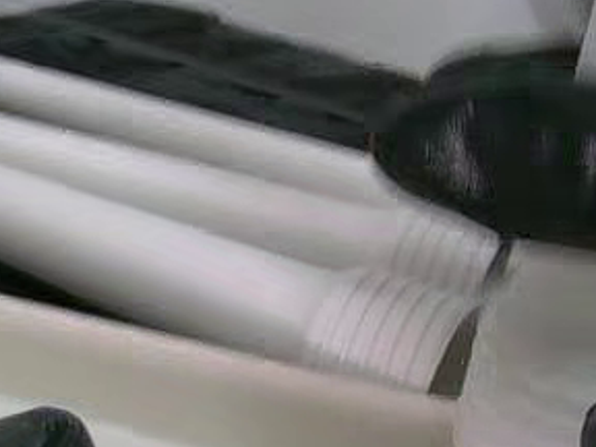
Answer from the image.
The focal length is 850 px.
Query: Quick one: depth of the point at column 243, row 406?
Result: It's about 213 mm away.
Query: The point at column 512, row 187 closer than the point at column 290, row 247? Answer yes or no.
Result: yes
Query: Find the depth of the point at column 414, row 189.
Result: I'd say 133 mm.
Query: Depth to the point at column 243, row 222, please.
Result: Looks like 309 mm.
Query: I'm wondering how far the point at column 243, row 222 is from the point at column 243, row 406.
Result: That's roughly 107 mm.
